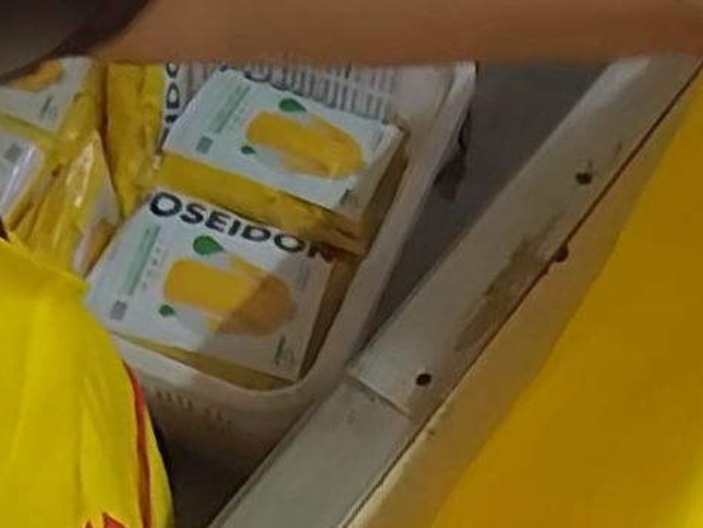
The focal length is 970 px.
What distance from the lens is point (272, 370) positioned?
3.619 ft

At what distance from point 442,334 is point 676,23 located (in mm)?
218

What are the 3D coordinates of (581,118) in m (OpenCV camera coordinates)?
(0.140, -0.089, 0.608)

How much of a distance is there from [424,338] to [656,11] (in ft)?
0.727

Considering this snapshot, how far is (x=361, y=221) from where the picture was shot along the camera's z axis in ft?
3.966

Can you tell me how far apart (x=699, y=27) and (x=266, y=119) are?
0.925 metres

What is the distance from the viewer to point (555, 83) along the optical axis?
4.718ft

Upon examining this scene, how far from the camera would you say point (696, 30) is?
38.4 centimetres

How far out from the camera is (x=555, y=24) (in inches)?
14.98

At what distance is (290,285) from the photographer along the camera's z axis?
46.26 inches

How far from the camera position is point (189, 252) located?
117.2 centimetres

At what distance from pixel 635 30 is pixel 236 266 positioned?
82.1 cm

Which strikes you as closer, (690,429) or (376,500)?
(690,429)

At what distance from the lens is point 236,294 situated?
115.0 cm

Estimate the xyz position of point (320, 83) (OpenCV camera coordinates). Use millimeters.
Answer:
(-44, -248, 1346)

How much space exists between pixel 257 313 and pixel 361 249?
158 mm

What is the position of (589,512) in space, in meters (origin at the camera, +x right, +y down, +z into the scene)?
(0.080, 0.084, 0.333)

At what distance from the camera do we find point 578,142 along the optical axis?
24.01 inches

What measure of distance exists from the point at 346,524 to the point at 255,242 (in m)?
0.747
